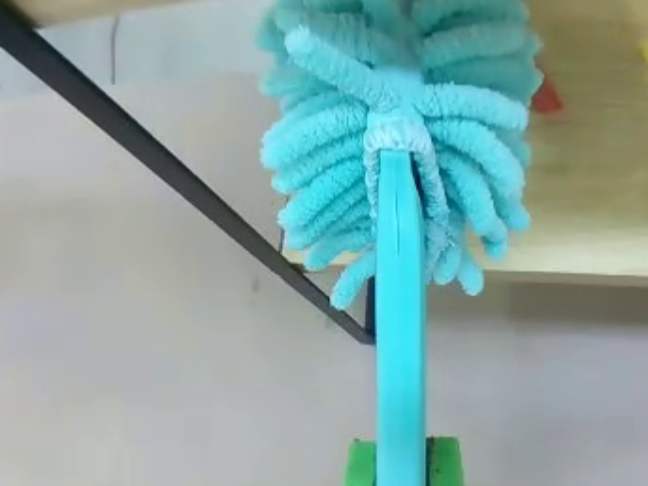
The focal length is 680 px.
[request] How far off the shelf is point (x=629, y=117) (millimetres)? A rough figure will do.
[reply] Approximately 0 millimetres
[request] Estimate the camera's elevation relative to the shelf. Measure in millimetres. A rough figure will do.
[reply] Approximately 255 millimetres
